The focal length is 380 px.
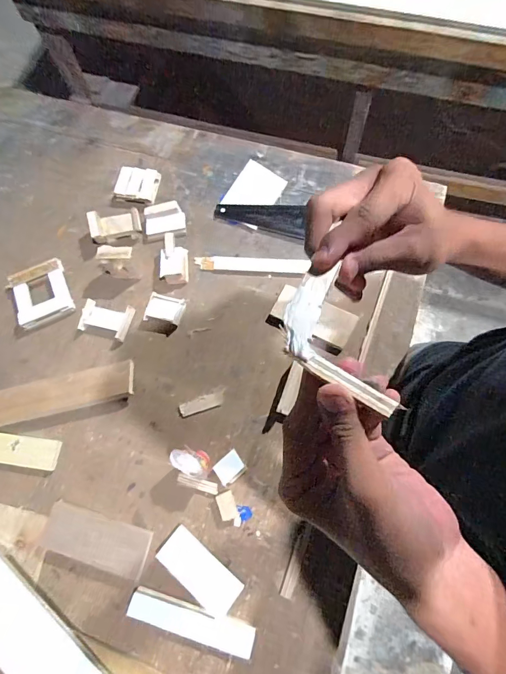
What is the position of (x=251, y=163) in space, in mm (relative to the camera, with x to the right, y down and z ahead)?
(-4, -363, 798)

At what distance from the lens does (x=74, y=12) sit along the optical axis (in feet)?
4.202

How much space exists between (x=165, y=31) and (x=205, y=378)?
118.4 cm

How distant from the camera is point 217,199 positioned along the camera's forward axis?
2.634 feet

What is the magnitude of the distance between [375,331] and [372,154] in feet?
3.477

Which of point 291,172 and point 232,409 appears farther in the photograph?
point 291,172

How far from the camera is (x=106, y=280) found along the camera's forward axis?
0.783 metres

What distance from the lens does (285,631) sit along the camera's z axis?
1.960 feet

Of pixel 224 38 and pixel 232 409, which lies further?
pixel 224 38

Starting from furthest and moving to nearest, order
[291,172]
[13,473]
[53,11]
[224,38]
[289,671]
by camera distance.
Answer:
[53,11]
[224,38]
[291,172]
[13,473]
[289,671]

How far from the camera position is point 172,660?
23.63 inches

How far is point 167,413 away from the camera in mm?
692

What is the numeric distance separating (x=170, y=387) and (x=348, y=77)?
1.058m

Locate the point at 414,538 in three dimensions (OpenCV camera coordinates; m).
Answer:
(0.084, 0.105, 0.199)

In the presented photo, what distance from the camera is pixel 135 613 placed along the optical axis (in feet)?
1.976

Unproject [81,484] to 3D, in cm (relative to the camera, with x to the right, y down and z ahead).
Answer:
(-30.0, 26.0, 66.9)

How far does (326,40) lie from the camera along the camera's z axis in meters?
1.037

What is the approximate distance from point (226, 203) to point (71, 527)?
0.650m

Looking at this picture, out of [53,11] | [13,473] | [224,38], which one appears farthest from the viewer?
[53,11]

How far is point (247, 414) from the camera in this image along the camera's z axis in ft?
2.252

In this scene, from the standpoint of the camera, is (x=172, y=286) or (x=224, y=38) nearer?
(x=172, y=286)

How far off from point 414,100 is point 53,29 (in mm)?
1287

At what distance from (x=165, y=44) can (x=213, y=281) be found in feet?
3.332
